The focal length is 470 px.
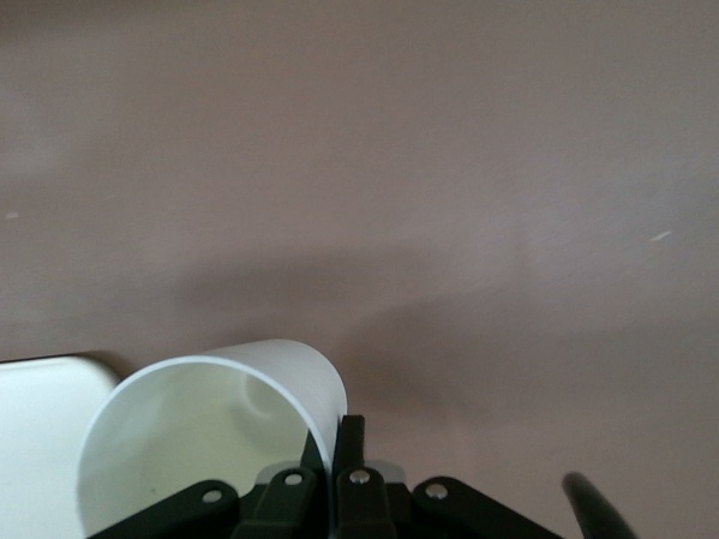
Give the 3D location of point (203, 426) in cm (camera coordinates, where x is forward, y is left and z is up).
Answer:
(18.1, 6.1, -6.1)

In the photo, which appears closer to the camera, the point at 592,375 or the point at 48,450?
the point at 592,375

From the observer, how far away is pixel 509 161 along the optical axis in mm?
258

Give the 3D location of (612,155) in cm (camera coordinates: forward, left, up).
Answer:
(25.3, -14.0, 6.3)

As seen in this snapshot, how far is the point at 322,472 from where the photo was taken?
12.8cm

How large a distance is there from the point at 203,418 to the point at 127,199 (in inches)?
6.32

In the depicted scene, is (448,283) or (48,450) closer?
(448,283)

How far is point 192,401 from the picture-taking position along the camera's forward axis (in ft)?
0.582

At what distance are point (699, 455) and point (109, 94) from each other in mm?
398

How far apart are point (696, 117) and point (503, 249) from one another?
4.97 inches

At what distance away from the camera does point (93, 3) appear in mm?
281

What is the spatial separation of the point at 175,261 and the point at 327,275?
91mm

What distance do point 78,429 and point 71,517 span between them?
0.179 ft

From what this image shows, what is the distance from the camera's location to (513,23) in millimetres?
257

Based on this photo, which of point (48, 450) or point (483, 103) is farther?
point (48, 450)

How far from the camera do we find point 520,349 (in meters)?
0.259

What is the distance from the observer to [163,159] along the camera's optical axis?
0.278m

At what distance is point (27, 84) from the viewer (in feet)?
0.937

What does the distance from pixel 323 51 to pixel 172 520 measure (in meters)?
0.247

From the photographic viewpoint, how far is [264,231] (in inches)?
10.71

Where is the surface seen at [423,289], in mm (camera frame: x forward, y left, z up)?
(264, -36, -12)
